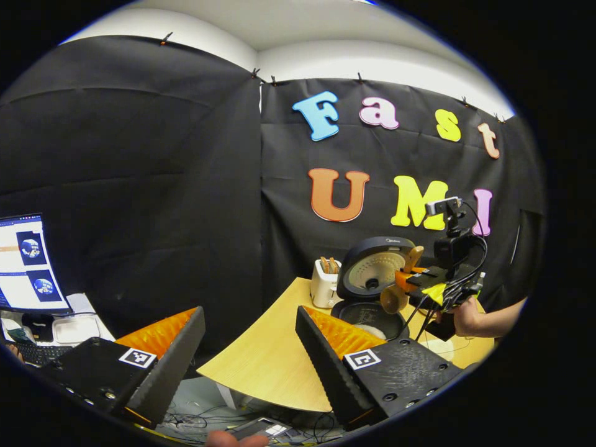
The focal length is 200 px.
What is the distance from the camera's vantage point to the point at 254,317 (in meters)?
1.130

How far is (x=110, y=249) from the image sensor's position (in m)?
0.426

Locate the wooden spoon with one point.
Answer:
(394,298)

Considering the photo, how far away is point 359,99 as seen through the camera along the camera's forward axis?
2.846 ft

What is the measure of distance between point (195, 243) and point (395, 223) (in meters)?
0.953

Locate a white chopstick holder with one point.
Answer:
[325, 287]

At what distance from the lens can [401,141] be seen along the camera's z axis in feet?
2.808

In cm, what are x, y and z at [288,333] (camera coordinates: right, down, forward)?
(-1.2, 39.2, 53.6)

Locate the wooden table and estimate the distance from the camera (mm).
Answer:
[266, 360], 403 mm

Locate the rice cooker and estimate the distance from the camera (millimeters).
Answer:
(368, 313), 537 millimeters

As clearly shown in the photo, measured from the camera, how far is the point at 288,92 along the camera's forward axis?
3.086 feet

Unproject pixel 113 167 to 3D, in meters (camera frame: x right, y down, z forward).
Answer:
(-0.563, -0.211, 0.397)

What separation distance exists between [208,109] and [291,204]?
0.678 m

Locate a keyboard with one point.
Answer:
(39, 354)

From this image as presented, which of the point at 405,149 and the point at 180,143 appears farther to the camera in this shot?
the point at 405,149

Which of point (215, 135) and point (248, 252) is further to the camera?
point (248, 252)

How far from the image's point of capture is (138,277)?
0.519 m

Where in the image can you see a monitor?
[11,264]

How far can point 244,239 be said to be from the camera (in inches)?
38.82

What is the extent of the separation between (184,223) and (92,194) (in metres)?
0.392

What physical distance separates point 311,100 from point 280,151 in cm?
40.3

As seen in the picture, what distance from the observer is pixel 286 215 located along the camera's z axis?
104.3 centimetres
